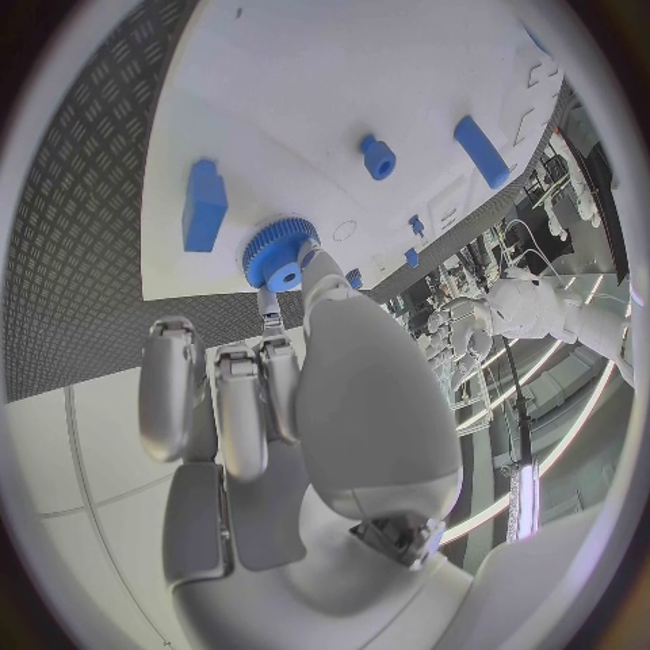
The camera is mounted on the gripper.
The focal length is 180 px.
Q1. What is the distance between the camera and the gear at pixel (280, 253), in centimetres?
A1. Approx. 11.0 cm

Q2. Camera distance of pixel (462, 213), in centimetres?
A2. Approx. 21.7 cm

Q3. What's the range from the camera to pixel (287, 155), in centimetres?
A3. Approx. 6.7 cm

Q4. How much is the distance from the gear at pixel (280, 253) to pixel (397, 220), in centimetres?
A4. Approx. 13.3 cm

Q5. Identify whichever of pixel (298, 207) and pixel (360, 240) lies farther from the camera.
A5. Pixel (360, 240)

